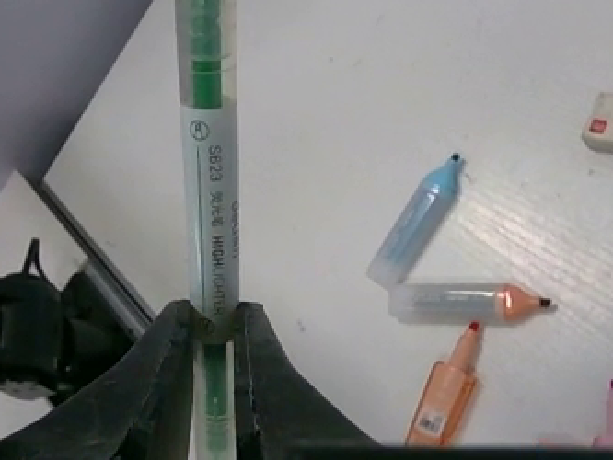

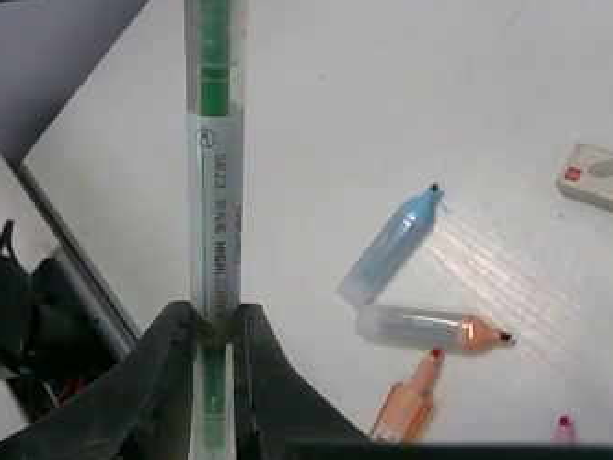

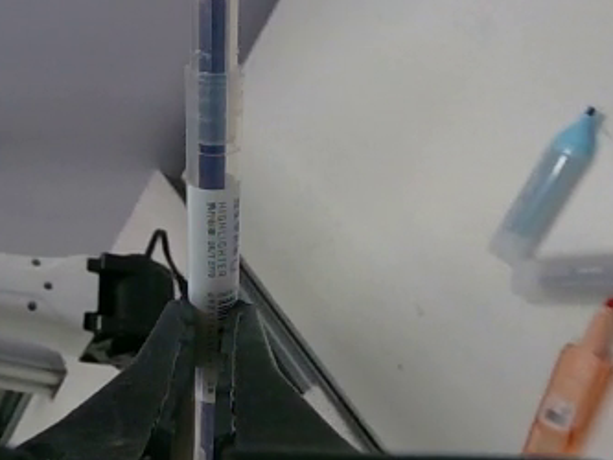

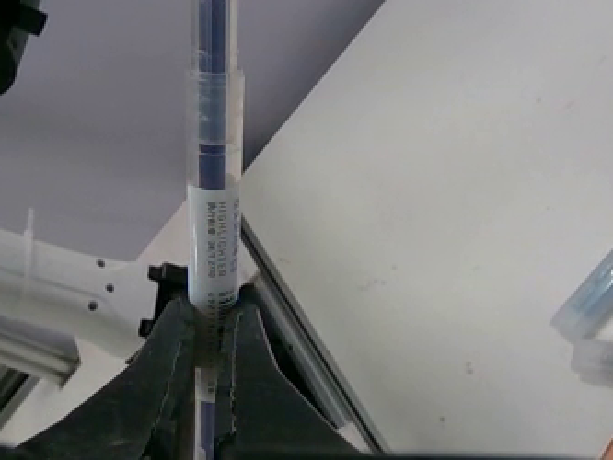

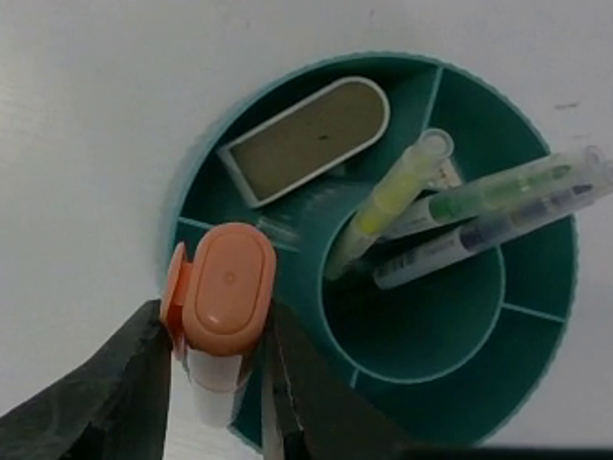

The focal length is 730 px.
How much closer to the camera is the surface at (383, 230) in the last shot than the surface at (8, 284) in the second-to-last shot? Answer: 274 mm.
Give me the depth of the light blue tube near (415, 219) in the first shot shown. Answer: ~502 mm.
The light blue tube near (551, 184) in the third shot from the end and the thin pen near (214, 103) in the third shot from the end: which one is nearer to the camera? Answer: The thin pen.
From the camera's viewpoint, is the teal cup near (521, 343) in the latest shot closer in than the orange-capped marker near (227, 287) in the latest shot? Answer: No.
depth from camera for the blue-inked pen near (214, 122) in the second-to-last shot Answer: ~126 mm.
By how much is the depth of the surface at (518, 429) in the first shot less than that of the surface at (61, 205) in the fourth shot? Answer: 378 mm.
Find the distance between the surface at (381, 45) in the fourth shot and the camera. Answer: ~756 mm.
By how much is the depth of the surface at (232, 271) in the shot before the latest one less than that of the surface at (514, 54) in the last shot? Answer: 220 mm.
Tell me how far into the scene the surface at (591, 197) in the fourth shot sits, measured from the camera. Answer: ~514 mm.
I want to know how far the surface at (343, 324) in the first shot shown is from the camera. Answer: ~520 mm.
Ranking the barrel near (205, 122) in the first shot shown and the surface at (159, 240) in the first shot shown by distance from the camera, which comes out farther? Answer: The surface at (159, 240) in the first shot shown.
